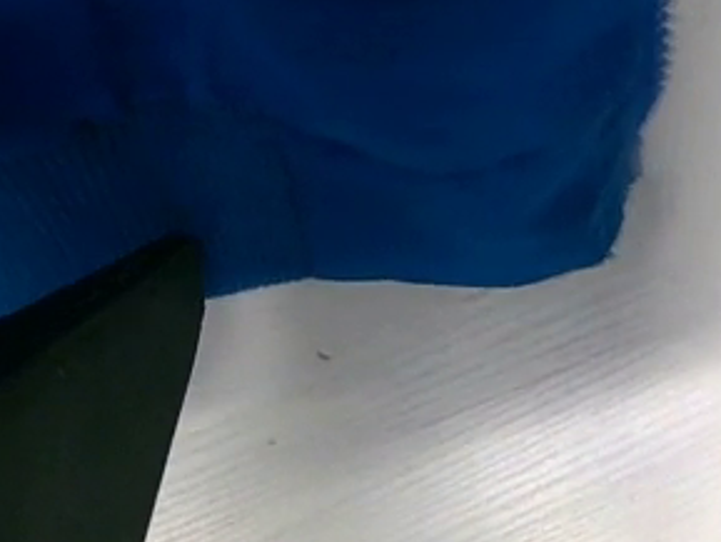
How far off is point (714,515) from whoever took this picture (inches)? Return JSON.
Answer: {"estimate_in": 10}
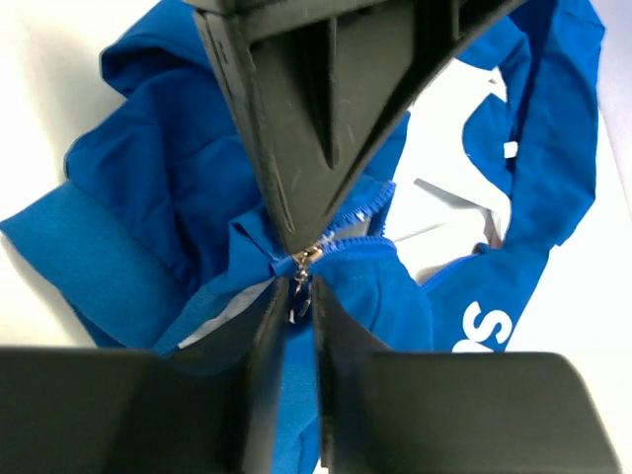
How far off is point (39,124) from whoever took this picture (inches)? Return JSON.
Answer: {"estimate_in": 9}
